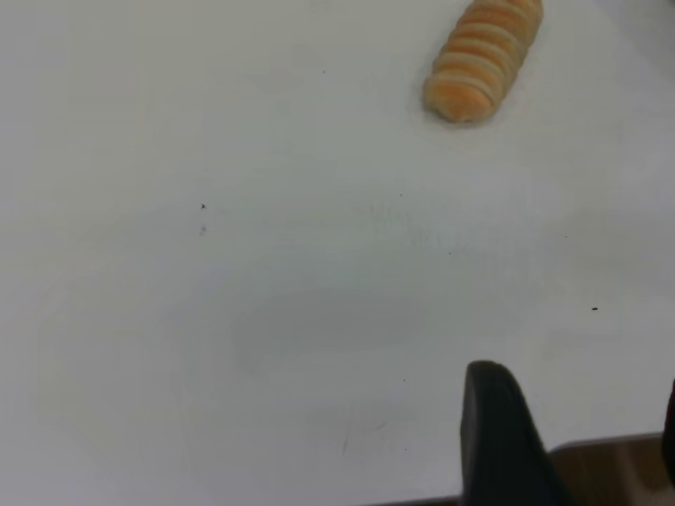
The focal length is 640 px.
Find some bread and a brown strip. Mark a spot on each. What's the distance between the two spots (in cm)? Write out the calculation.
Bread: at (484, 58), depth ≈ 51.3 cm
Brown strip: at (623, 469), depth ≈ 40.4 cm
Gap in the image plane ≈ 29.6 cm
Depth gap = 51.3 - 40.4 = 10.9 cm
Distance = √(gap in the image plane² + depth gap²) = √(29.6² + 10.9²) = 31.5 cm
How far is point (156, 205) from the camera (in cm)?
50.2
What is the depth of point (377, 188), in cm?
50.6
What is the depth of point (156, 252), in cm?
48.3
